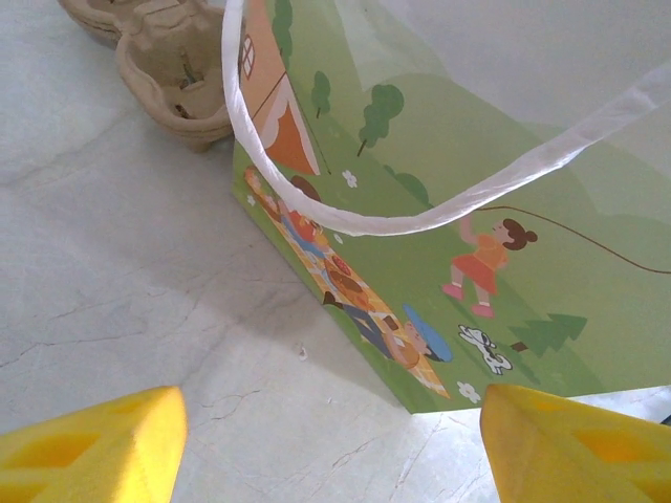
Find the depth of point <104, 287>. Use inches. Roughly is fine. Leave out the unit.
11
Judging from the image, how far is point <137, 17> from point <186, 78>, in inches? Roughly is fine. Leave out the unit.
2
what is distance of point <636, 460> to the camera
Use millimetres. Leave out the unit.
63
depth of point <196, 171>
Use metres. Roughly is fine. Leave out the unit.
0.32
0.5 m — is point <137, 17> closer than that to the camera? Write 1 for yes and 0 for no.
1
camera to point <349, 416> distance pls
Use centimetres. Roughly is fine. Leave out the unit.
27
